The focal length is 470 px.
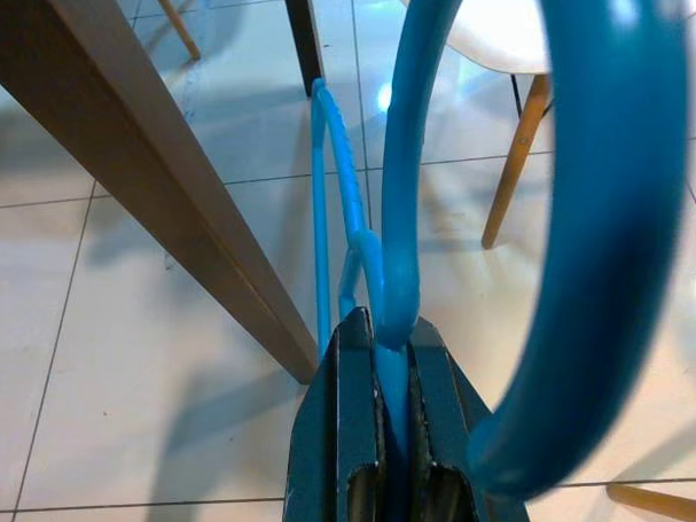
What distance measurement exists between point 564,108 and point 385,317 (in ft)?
0.14

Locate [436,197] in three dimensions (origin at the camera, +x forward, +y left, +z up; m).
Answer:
(0.788, -0.150, 0.108)

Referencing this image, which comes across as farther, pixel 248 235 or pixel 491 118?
pixel 491 118

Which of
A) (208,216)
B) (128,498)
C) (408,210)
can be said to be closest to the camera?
(408,210)

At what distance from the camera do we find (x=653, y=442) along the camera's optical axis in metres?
0.60

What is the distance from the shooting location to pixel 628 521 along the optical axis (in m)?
0.57

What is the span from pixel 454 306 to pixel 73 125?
1.997 feet

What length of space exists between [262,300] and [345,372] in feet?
0.98

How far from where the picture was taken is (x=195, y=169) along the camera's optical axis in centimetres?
24.0

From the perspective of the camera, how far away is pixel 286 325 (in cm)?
44.6

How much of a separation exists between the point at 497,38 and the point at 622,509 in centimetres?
57.8

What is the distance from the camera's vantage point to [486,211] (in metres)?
0.77

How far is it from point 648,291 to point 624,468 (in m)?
0.69

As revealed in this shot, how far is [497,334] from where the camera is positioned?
687mm

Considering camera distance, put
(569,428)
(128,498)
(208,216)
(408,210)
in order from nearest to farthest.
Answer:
(569,428) < (408,210) < (208,216) < (128,498)

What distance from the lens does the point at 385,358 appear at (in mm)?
78

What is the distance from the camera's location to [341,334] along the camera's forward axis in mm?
85

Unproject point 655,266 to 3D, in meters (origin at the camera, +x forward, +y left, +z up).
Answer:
(0.042, -0.028, -0.001)

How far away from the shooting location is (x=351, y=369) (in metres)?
0.08

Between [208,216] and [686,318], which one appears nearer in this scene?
[208,216]

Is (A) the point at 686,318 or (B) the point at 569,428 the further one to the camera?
(A) the point at 686,318

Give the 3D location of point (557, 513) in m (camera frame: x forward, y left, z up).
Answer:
(0.579, -0.262, -0.315)

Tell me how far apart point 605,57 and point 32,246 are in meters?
0.99
